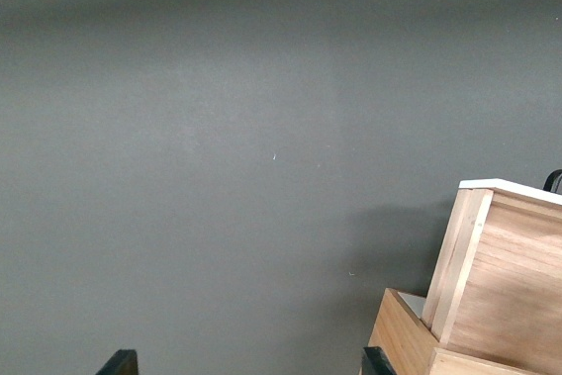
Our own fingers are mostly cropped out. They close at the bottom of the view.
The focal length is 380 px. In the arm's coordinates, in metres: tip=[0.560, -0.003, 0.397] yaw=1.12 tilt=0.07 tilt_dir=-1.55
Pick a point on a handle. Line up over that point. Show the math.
Handle: pixel (555, 177)
Spot straight below the gripper: (286, 237)
Error right in the image ≈ 0.285 m
Error up in the image ≈ 0.080 m
Image right, in the arm's axes = (cos(yaw), sin(yaw)) = (cos(1.12), sin(1.12)) = (0.436, 0.900)
Image up, in the arm's axes = (-sin(yaw), cos(yaw)) = (-0.900, 0.436)
Move = error right * image right + error up * image up = 0.285 * (0.436, 0.900) + 0.080 * (-0.900, 0.436) = (0.052, 0.291) m
New position = tip + move = (0.560, -0.003) + (0.052, 0.291) = (0.612, 0.288) m
Length of the move = sqrt(0.052^2 + 0.291^2) = 0.296 m
Lined up to begin with (within 0.02 m)? 0.296 >= 0.02, so no
